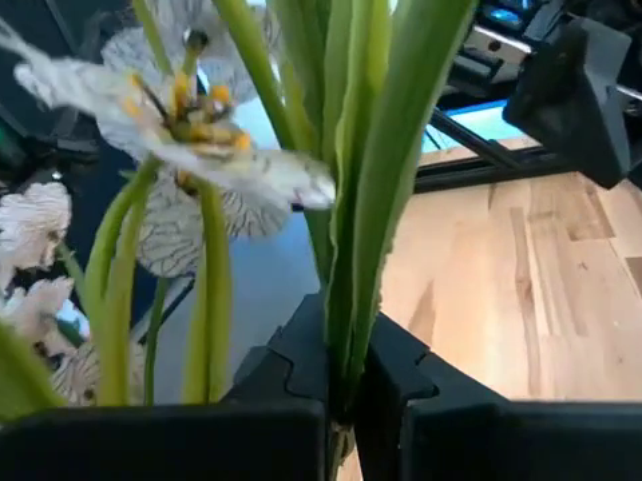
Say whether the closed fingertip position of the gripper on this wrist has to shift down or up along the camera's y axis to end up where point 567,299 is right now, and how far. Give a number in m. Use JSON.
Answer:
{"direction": "down", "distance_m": 0.039}

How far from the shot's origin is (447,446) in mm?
47

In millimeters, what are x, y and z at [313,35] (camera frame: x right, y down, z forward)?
(-1, -36, 77)

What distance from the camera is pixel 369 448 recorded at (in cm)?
7.8

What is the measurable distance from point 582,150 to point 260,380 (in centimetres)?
20.0

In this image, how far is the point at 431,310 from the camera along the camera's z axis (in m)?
0.483

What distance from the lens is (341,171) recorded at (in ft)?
0.248

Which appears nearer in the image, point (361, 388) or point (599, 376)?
point (361, 388)

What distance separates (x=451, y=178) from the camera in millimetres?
719

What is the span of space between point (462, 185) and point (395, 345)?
68.3 cm

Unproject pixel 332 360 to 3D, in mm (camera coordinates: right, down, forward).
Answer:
(2, 21, 77)

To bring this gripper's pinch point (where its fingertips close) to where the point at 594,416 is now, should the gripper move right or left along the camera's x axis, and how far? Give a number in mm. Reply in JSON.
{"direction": "right", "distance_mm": 17}

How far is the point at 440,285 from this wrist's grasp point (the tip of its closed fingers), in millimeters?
431

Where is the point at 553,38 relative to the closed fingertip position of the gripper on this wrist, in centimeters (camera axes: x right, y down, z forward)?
(11.1, -12.1, 11.3)

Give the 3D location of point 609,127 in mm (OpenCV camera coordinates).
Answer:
(125, -49, 195)

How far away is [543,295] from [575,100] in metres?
0.288

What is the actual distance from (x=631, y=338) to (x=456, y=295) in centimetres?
16.2

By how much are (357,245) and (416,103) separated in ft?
0.081

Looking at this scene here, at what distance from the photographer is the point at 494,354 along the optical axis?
0.406 meters

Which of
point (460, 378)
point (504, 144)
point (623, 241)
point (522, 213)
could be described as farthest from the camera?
point (504, 144)

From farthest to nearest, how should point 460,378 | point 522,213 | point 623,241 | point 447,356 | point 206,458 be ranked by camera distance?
point 522,213 → point 623,241 → point 447,356 → point 460,378 → point 206,458

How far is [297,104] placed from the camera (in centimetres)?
8.2

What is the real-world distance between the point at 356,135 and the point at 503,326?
41.1 cm

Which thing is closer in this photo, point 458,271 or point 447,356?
point 447,356

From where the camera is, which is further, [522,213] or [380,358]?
[522,213]

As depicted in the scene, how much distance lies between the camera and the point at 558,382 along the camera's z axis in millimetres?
361

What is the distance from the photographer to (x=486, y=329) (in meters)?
0.436
